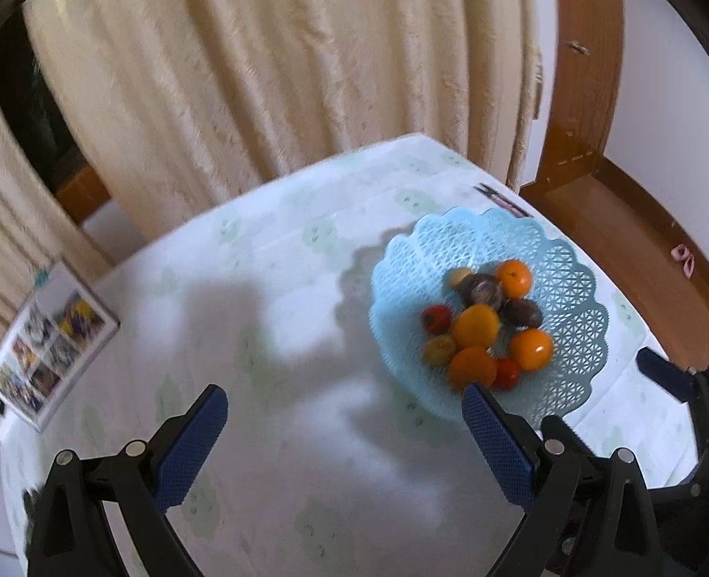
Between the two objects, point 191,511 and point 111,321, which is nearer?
point 191,511

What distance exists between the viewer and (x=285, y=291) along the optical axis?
1.041 feet

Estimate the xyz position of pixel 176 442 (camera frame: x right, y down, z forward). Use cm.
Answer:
(-5.3, 4.5, 6.6)

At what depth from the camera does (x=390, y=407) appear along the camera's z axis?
0.230 m

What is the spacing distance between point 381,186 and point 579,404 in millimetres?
360

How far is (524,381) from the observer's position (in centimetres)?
20.9

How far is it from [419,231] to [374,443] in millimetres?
196

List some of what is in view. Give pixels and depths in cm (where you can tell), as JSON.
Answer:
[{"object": "light blue lattice basket", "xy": [572, 292], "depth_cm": 22.7}, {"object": "photo booklet", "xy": [49, 335]}]

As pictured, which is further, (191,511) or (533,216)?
(533,216)

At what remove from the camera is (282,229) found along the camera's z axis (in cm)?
37.9

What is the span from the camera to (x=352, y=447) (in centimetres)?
21.3

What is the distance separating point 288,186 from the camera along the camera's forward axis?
430 millimetres

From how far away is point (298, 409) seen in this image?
23.9 cm

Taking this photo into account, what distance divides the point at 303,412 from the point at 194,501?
0.145 meters

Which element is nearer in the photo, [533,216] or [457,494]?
[457,494]

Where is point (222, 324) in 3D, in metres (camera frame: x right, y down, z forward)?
(-0.147, 0.039, 0.303)

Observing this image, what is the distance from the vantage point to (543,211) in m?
1.357

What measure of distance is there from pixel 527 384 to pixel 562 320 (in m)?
0.077
